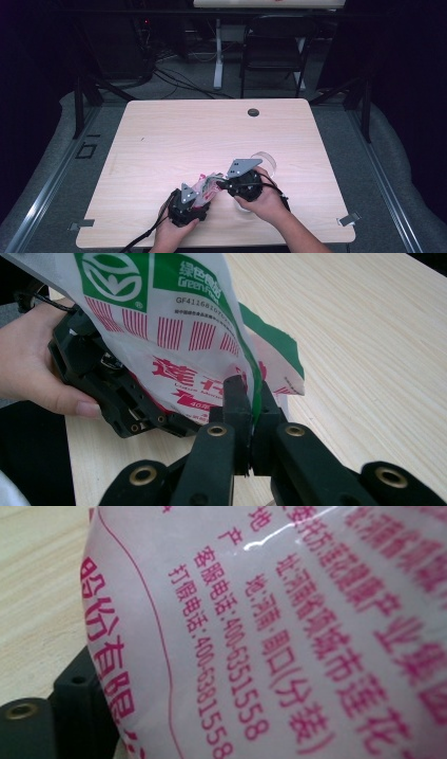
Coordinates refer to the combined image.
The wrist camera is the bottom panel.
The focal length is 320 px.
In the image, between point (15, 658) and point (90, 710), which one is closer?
point (90, 710)

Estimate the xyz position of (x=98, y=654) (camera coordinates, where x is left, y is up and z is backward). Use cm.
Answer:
(2.9, -0.5, -7.3)

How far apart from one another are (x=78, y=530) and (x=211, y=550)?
9.5cm

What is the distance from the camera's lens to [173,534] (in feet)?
0.242

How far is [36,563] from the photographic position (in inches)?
5.11

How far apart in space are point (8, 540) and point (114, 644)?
0.102 metres

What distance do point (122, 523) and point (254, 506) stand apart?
0.099 feet

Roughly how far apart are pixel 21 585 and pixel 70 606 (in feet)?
0.077

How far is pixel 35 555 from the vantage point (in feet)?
0.432

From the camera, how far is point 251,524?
71mm

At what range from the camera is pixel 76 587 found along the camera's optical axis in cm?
12.5

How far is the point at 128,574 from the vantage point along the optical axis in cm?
7.3

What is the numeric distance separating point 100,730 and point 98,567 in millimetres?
39

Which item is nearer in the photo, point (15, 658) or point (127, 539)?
point (127, 539)

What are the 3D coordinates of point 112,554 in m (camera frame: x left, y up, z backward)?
(0.026, 0.018, -0.075)

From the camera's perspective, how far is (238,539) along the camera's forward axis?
7.1 centimetres

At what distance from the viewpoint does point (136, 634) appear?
0.071m

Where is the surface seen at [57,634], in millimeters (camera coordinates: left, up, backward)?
(60, -1, -114)

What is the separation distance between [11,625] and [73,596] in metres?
0.025

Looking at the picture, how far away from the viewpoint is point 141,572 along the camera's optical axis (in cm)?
7.3
